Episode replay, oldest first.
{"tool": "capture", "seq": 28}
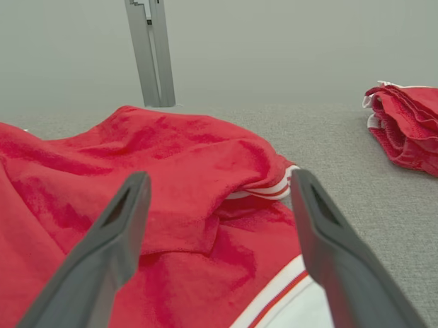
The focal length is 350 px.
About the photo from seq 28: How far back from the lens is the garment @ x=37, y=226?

25.7 cm

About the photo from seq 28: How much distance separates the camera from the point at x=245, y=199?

28.5 cm

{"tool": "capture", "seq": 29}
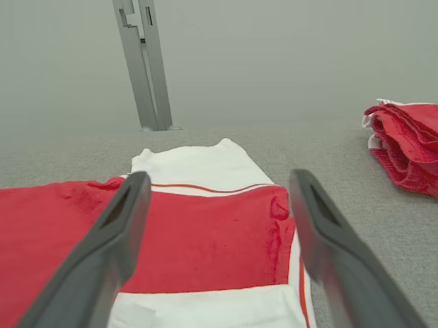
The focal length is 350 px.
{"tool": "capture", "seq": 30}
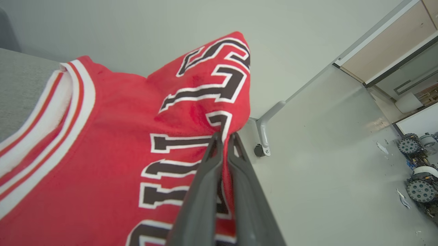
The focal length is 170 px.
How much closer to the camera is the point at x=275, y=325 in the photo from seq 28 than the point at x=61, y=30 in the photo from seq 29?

50.8 cm

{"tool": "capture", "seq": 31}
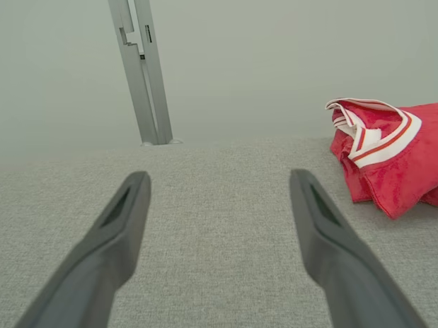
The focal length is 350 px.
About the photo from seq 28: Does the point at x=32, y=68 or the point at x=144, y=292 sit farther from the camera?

the point at x=32, y=68

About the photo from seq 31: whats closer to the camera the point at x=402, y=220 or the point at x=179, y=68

the point at x=402, y=220

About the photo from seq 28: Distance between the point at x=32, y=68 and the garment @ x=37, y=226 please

67.6 cm

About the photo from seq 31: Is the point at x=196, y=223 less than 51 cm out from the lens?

yes

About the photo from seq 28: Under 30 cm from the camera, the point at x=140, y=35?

no

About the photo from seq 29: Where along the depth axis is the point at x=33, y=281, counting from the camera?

26.2 cm

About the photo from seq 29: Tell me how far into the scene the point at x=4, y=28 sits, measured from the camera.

71.4 cm

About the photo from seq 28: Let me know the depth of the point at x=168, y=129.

34.1 cm

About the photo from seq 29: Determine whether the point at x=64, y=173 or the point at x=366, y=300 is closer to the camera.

the point at x=366, y=300

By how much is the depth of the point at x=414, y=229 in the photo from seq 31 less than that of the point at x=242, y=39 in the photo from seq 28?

43.6 cm

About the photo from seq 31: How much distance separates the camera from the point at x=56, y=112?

80.5 cm

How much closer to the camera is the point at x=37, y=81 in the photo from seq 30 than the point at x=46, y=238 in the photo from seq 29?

9.5 cm

